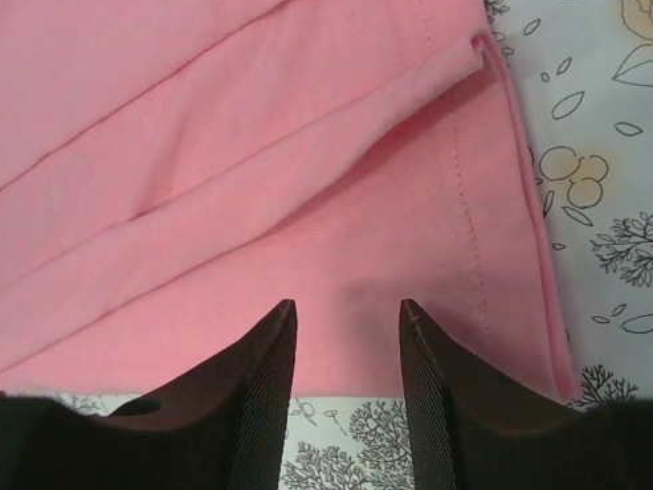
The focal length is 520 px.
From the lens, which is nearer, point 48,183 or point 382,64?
point 382,64

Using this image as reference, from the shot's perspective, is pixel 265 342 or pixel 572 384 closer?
pixel 265 342

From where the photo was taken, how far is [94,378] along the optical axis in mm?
289

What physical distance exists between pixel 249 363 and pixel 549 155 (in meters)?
0.090

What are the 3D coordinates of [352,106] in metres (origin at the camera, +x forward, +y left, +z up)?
(0.144, -0.007, 0.038)

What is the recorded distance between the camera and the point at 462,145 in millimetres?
140

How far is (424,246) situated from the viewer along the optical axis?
0.497 ft

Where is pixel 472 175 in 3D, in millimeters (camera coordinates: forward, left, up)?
(140, -40, 19)

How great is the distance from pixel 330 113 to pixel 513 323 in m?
0.080

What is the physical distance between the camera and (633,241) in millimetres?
122

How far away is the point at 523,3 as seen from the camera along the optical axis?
12.5 cm

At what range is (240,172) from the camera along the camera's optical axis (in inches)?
7.07

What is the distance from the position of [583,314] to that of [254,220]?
105 millimetres

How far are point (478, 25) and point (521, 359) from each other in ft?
0.288

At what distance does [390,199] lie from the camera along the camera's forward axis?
15.4 cm

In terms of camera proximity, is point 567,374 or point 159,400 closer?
point 159,400

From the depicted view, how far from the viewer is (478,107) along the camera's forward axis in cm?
13.5
